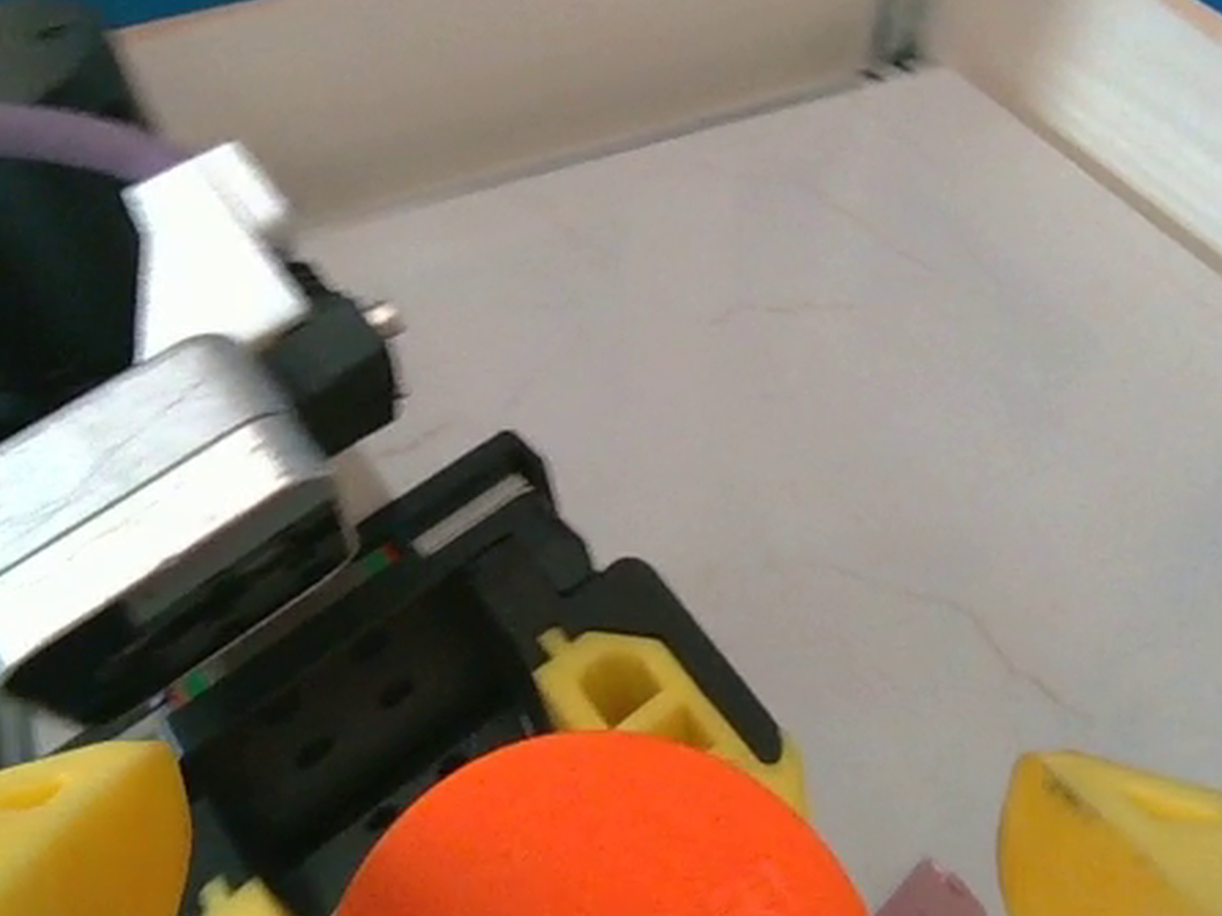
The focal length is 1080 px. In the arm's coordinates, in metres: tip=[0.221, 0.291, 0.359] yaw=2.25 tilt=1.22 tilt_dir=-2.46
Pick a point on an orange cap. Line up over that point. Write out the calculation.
Orange cap: pixel (600, 898)
Going straight down, the gripper lands at: (595, 797)
Offset right in the picture ≈ 0.001 m
Offset up in the picture ≈ -0.008 m
Picture right, in the arm's axes = (cos(yaw), sin(yaw)) = (cos(2.25), sin(2.25)) = (-0.628, 0.778)
Picture up, in the arm's axes = (-sin(yaw), cos(yaw)) = (-0.778, -0.628)
Move = offset right × picture right + offset up × picture up = 0.001 × (-0.628, 0.778) + (-0.008) × (-0.778, -0.628) = (0.006, 0.006) m
Goal = tip + move = (0.221, 0.291) + (0.006, 0.006) = (0.227, 0.297) m
Distance to move = √(0.006² + 0.006²) = 0.008 m
Already lined up (within 0.02 m)? 0.008 < 0.02, so yes
